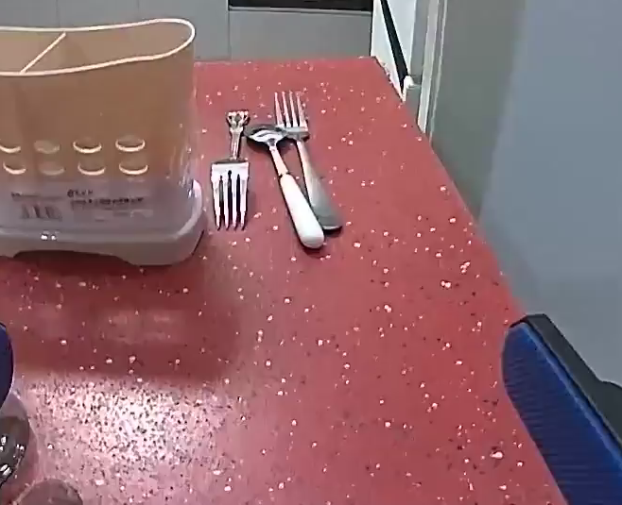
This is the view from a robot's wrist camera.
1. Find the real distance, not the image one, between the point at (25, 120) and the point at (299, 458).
21.9 centimeters.
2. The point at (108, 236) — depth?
32.7 centimeters.
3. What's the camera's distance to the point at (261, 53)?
197.3 centimeters.
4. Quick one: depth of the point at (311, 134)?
48.6 centimeters.
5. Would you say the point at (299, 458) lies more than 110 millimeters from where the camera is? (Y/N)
Y.
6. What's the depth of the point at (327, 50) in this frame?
195.8 centimeters.
